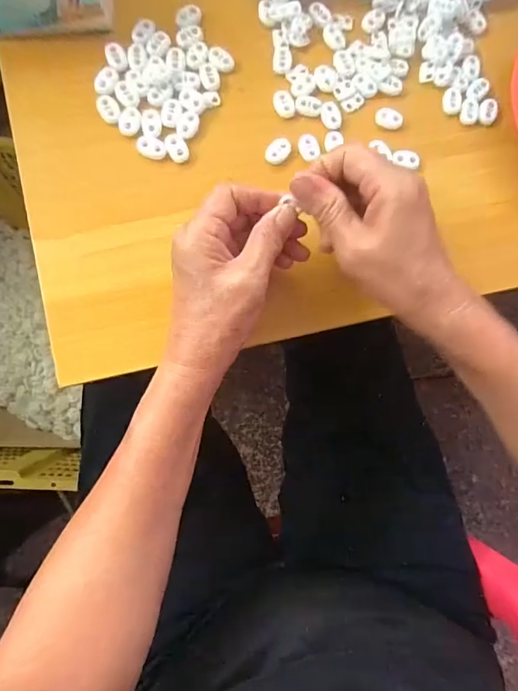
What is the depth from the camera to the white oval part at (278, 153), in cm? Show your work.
Opposite edges: (278, 138), (278, 165)
Real span parallel to the image plane ≈ 2.2 cm
Apparent span = 165 − 138 = 27 px
Focal length ≈ 450 px
Distance = focal length × real span / apparent span = 450 × 2.2 / 27 = 36.7 cm
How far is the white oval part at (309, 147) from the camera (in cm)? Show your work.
Opposite edges: (308, 133), (308, 162)
Real span parallel to the image plane ≈ 2.3 cm
Apparent span = 162 − 133 = 29 px
Distance = focal length × real span / apparent span = 450 × 2.3 / 29 = 35.7 cm
